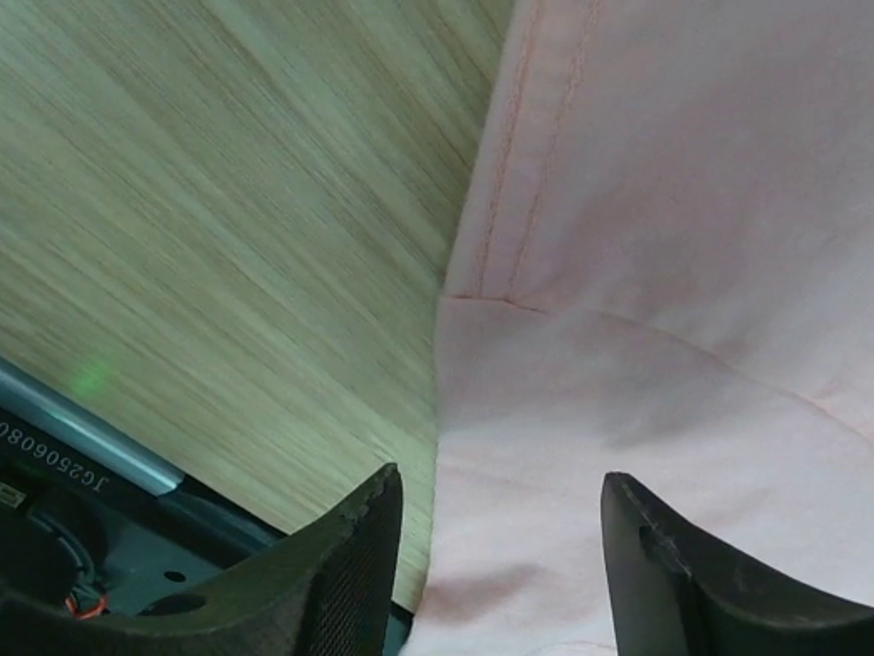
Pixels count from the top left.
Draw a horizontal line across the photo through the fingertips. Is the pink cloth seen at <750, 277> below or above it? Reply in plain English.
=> In the photo, the pink cloth seen at <750, 277> is above the fingertips.
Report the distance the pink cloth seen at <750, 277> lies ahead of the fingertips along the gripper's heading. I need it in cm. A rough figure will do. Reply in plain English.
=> The pink cloth seen at <750, 277> lies ahead of the gripper tips, along the gripper axis, by 2 cm.
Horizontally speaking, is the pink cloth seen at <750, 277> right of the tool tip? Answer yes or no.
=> Yes.
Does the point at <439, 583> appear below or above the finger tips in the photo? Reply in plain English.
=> In the photo, the point at <439, 583> is below the finger tips.
